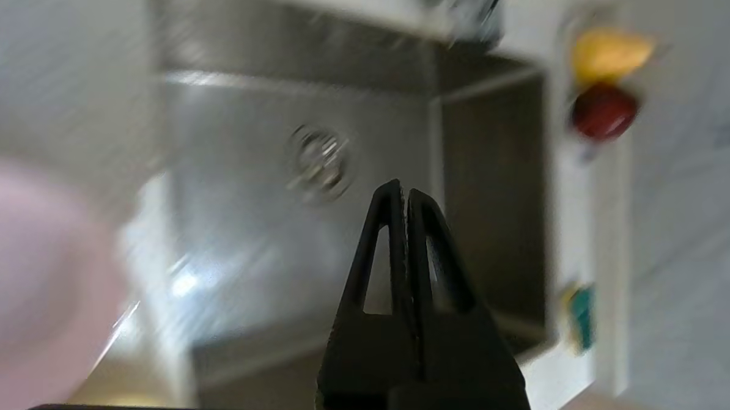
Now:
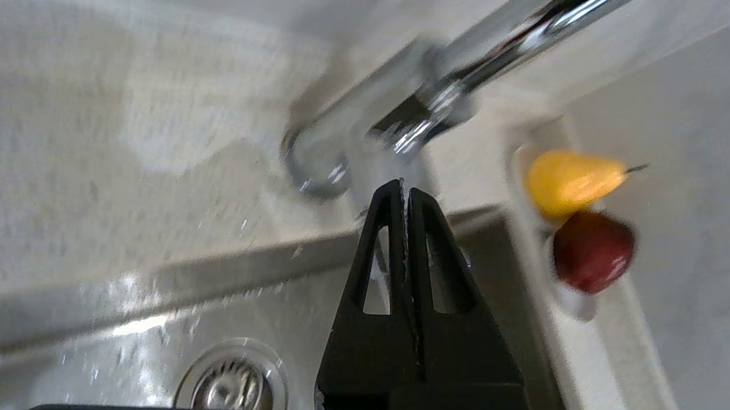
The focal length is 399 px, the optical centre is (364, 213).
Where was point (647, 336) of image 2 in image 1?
[624, 191]
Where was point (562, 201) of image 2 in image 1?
[592, 71]
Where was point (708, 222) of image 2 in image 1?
[701, 106]
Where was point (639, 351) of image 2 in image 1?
[613, 199]
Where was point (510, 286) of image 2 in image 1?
[532, 128]
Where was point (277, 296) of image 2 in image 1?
[360, 103]
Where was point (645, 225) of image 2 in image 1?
[654, 104]
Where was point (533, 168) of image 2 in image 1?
[579, 42]
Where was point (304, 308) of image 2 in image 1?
[374, 119]
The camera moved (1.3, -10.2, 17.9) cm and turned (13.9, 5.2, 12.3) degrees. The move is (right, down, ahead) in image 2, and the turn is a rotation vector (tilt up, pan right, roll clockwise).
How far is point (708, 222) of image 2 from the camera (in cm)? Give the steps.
Same point in image 1: (701, 106)
Lens distortion: small
With the camera's turn undone = (701, 106) rotated by (-13.9, -5.2, -12.3) degrees = (612, 151)
Disparity in x = 612 − 708 = -96 px
Pixels from centre = 612 − 364 = 248 px
Depth = (focal length × move right − pixels from centre × move ahead) / disparity = (399 × 1.3 − 248 × 17.9) / (-96) = (518.7 − 4439.2) / (-96) = -3920.5 / (-96) = 40.8 cm
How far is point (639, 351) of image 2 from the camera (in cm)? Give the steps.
Same point in image 1: (613, 199)
Lens distortion: small
With the camera's turn undone = (613, 199) rotated by (-13.9, -5.2, -12.3) degrees = (568, 247)
Disparity in y = 247 − 351 = -104 px
Pixels from centre = 247 − 213 = 34 px
Depth = (focal length × move down − pixels from centre × move ahead) / disparity = (399 × (-10.2) − 34 × 17.9) / (-104) = (-4069.8 − 608.6) / (-104) = -4678.4 / (-104) = 45.0 cm
